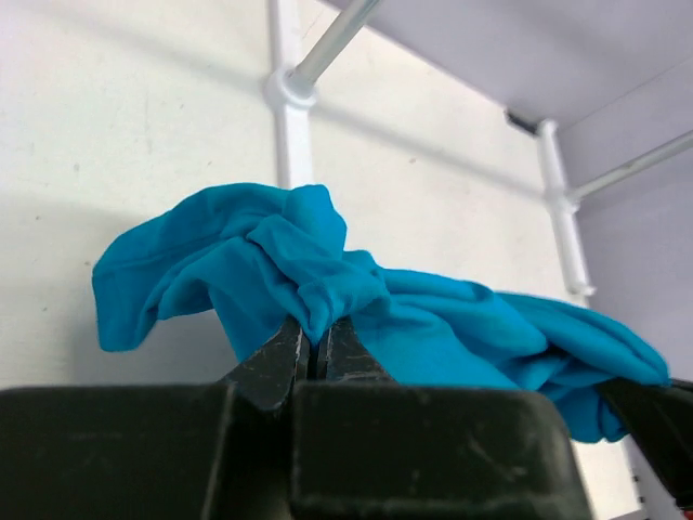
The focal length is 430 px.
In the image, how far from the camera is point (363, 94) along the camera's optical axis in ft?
1.91

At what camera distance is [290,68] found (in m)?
0.47

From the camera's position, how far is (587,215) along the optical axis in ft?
2.74

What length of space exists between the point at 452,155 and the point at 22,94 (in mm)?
539

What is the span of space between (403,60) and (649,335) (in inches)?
24.46

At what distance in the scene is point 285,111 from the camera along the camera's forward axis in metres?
0.47

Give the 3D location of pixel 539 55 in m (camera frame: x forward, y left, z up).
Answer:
(0.718, -0.344, 0.355)

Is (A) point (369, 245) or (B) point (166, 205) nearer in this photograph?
(B) point (166, 205)

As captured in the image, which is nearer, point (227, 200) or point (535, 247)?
point (227, 200)

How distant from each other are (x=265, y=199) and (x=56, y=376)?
0.723 ft

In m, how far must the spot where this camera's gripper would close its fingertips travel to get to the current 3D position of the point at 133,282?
0.12

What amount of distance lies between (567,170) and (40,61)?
2.967 ft

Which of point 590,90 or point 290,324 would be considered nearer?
point 290,324

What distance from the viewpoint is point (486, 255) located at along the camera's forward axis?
62.6 cm

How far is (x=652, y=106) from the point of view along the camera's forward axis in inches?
30.31

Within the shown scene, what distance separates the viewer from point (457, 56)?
27.96 inches

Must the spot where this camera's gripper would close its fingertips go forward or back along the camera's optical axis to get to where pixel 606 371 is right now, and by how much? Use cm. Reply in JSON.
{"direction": "forward", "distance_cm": 11.9}

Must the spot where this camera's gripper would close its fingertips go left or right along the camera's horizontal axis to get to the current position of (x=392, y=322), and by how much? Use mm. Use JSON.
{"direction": "right", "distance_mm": 27}

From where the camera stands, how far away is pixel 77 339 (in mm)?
304

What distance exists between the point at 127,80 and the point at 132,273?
0.878ft

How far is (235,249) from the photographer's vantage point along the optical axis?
157 millimetres

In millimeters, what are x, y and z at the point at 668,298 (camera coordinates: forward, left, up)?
(706, -555, -58)

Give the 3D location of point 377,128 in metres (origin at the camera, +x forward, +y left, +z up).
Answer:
(0.576, -0.053, 0.184)

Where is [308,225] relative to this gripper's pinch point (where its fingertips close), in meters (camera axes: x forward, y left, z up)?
(0.004, 0.006, 0.030)

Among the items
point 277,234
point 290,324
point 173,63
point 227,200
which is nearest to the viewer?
point 290,324

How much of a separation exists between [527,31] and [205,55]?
0.52 m

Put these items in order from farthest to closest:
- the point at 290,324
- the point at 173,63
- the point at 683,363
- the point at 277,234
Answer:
the point at 683,363 > the point at 173,63 > the point at 277,234 > the point at 290,324
